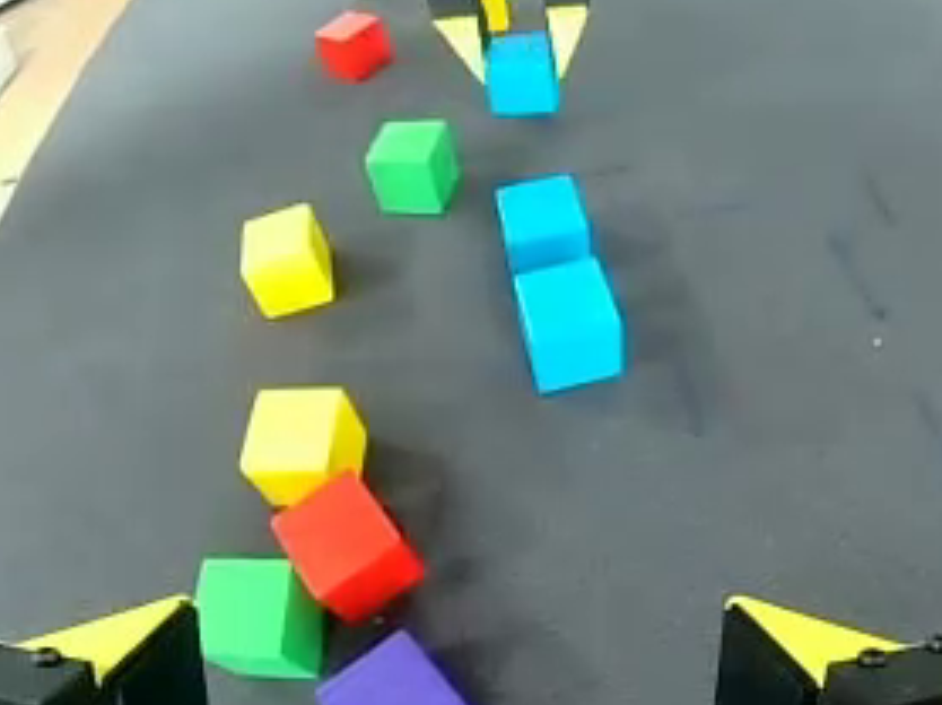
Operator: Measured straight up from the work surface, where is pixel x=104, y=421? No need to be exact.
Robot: Roughly 0 in.
